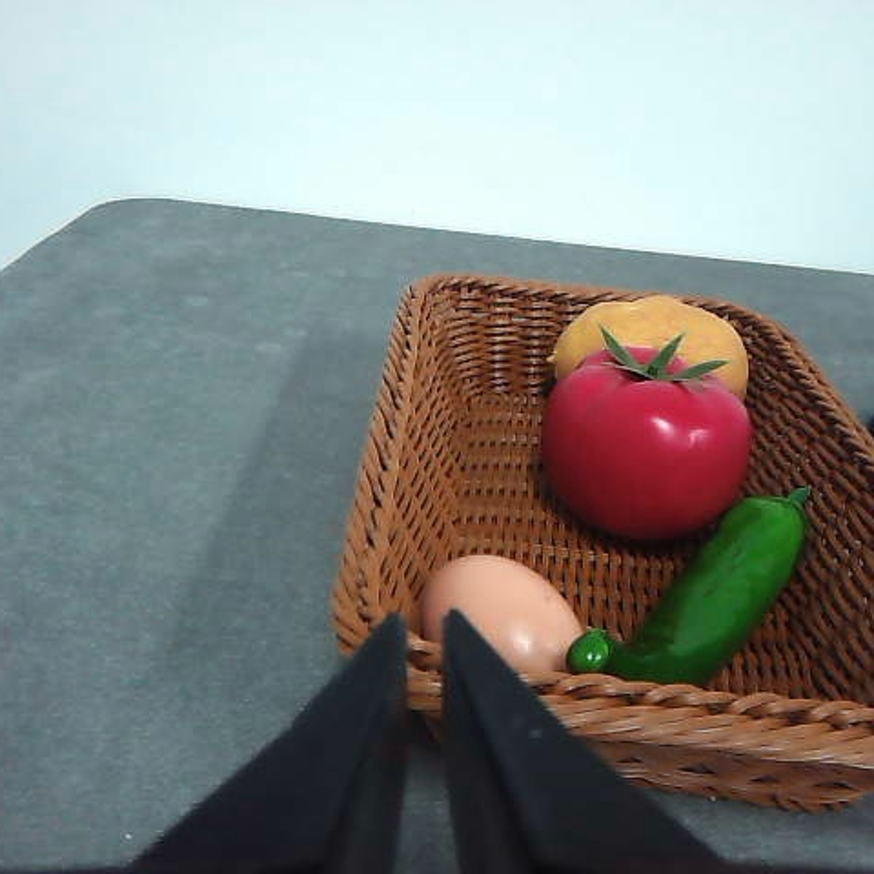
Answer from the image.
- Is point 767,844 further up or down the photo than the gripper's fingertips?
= Down.
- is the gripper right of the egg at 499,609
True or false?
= False.
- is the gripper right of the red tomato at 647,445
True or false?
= False.
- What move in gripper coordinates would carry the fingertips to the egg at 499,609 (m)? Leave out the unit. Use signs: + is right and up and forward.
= (0.021, -0.063, 0.108)
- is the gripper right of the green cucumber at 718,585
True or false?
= False.
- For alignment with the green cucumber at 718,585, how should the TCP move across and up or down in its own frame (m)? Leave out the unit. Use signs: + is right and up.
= (0.099, -0.075)
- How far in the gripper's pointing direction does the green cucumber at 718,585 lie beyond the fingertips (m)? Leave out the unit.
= 0.142
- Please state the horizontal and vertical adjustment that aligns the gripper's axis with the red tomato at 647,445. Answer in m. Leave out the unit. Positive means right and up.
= (0.082, -0.040)
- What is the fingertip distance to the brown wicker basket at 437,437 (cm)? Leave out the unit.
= 22.9
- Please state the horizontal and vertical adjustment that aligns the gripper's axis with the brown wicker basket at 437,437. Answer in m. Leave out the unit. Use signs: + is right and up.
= (0.004, -0.052)
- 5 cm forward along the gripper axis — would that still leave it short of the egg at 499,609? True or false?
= True.
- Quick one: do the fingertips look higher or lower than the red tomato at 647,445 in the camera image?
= Lower.
